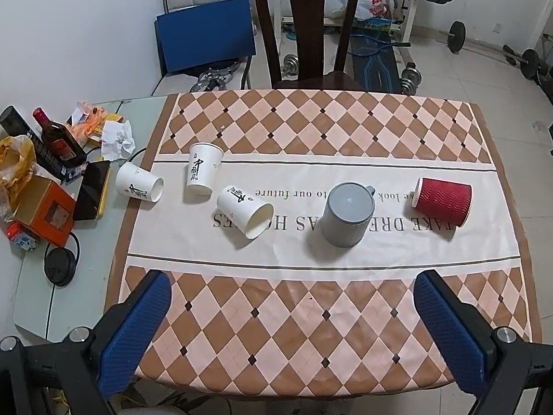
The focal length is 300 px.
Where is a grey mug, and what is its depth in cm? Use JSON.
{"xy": [348, 214], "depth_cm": 45.0}
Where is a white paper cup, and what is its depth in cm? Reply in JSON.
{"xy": [246, 213], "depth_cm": 49.0}
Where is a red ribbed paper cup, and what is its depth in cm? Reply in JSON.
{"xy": [443, 202], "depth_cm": 49.8}
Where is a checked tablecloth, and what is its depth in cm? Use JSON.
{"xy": [298, 321], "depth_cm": 45.5}
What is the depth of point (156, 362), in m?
0.409
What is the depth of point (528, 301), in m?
0.436
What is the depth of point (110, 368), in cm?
6.1
